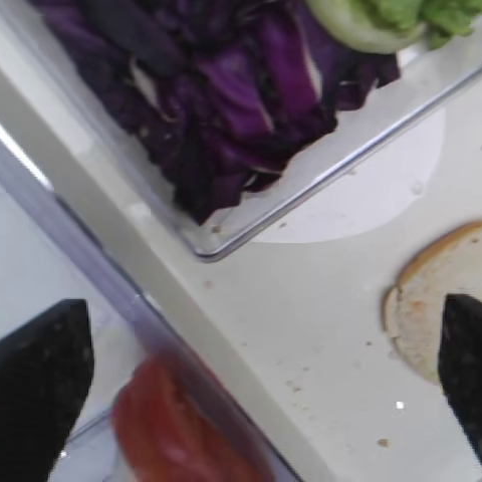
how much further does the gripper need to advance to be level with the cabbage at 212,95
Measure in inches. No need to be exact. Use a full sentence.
The gripper's remaining advance to be level with the cabbage at 212,95 is 3 inches.
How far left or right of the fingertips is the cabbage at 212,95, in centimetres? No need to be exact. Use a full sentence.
The lateral shift required before the jaws line up with the cabbage at 212,95 is 2 centimetres to the left.
